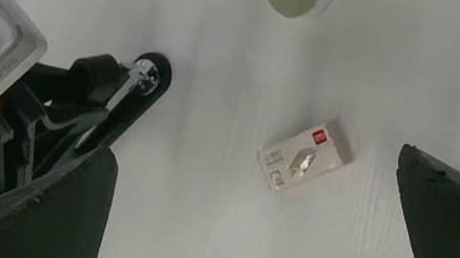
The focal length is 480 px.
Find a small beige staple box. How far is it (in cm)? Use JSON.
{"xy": [318, 150], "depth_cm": 30.8}
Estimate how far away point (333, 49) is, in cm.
32.4
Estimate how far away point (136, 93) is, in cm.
37.3
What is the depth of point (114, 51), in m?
0.407
